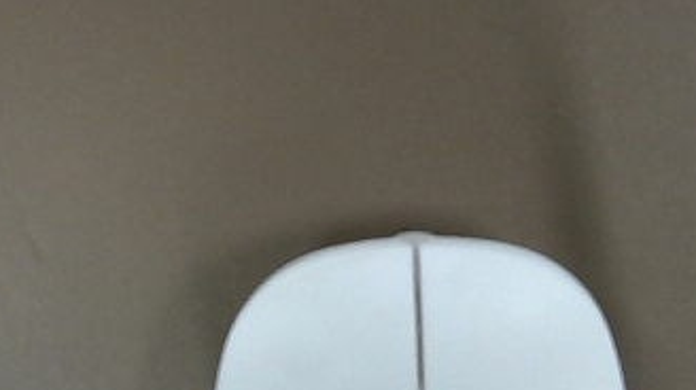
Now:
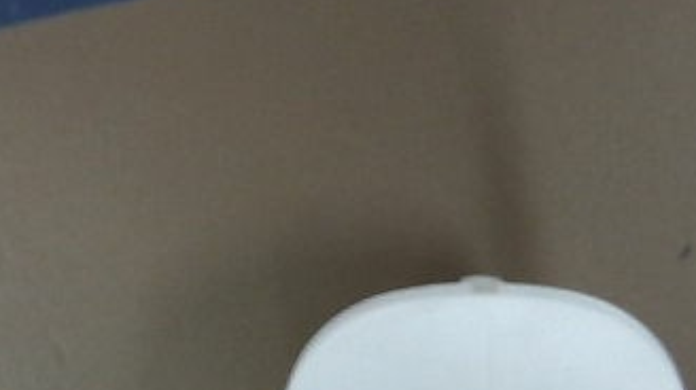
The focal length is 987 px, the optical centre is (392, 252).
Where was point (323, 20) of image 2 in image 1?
out of view
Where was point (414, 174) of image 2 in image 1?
[418, 47]
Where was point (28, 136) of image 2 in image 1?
out of view
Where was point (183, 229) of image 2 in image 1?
[167, 111]
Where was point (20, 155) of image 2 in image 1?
out of view
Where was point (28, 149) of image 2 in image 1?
out of view
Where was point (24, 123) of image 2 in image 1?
out of view
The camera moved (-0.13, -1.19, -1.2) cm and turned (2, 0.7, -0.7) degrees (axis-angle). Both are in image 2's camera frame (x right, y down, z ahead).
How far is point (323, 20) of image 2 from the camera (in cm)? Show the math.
Same point in image 1: out of view, so can't triangulate
Depth by eye ~ 14.5 cm
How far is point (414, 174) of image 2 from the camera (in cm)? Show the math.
Same point in image 1: (418, 47)
Lens distortion: small
Corrected for the turn = (418, 47) rotated by (-2, -0.7, 0.7) degrees = (408, 83)
Parallax in y = 83 - 174 = -91 px
Pixels from centre = 83 - 252 = -169 px
Depth = (focal length * move down - pixels from centre * move ahead) / parallax = (987 * (-1.19) - (-169) * (-1.2)) / (-91) = (-1174.53 - 202.8) / (-91) = -1377.33 / (-91) = 15.1 cm
